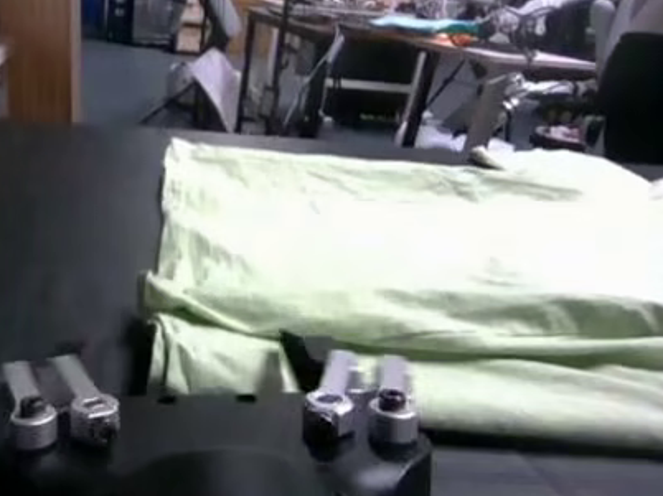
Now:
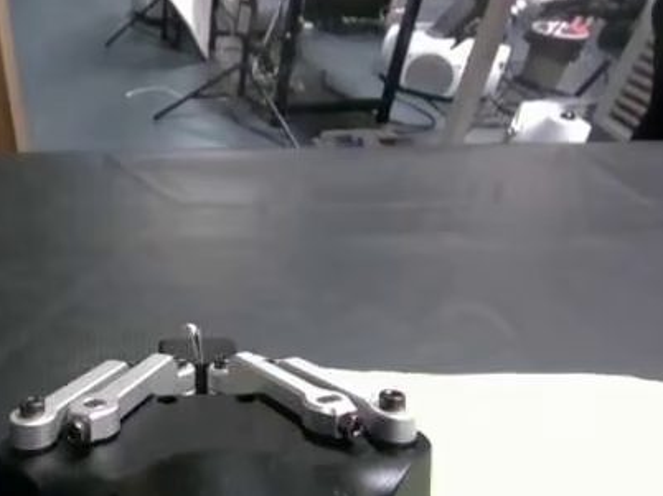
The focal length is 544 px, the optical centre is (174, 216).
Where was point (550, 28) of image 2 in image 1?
[552, 132]
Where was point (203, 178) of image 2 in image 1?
[222, 145]
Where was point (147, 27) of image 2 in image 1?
[179, 110]
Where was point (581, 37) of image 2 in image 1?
[579, 140]
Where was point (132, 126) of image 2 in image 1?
hidden
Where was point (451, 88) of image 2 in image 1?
hidden
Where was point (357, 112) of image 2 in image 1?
hidden
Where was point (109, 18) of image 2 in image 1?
[145, 102]
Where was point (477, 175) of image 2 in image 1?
[413, 160]
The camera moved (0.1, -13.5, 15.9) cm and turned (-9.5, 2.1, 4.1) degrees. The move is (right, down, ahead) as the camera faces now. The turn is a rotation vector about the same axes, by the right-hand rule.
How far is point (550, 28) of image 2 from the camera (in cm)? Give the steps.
Match in image 1: (552, 132)
Lens distortion: small
Corrected for the turn = (552, 132) rotated by (9.5, -2.1, -4.1) degrees = (529, 13)
Shift in x = 529 − 550 = -21 px
Pixels from centre = 529 − 174 = 355 px
Depth = (focal length × move right − pixels from centre × move ahead) ÷ shift = (544 × 0.1 − 355 × 15.9) ÷ (-21) = (54.4 − 5644.5) ÷ (-21) = -5590.1 ÷ (-21) = 266.2 cm
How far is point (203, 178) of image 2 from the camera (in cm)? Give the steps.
Match in image 1: (222, 145)
Lens distortion: small
Corrected for the turn = (222, 145) rotated by (9.5, -2.1, -4.1) degrees = (195, 48)
Shift in y = 48 − 178 = -130 px
Pixels from centre = 48 − 216 = -168 px
Depth = (focal length × move down − pixels from centre × move ahead) ÷ shift = (544 × (-13.5) − (-168) × 15.9) ÷ (-130) = (-7344 − (-2671.2)) ÷ (-130) = -4672.8 ÷ (-130) = 35.9 cm
